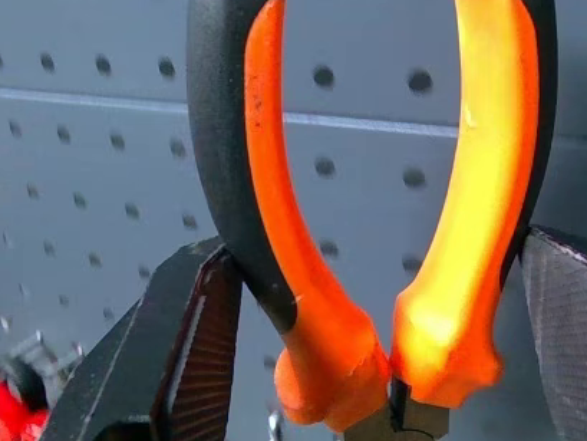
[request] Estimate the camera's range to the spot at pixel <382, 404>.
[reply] It's roughly 9.5 cm from the lens.
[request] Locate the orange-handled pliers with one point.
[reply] <471, 188>
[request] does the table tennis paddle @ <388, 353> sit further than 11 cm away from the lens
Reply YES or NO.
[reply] I can't spot any table tennis paddle.
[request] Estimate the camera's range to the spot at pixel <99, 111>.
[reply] Around 18.0 cm.
